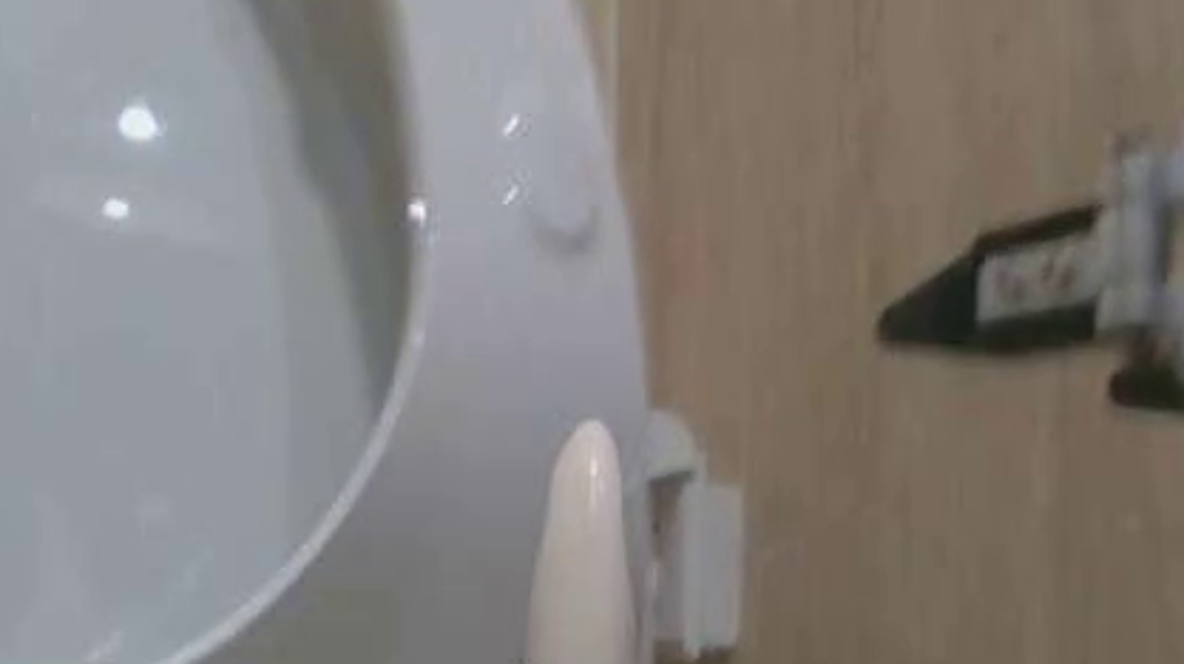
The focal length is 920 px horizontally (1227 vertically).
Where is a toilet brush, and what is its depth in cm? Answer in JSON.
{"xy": [577, 617], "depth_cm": 17.6}
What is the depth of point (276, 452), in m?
0.32
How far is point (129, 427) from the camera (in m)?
0.30
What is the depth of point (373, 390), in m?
0.35
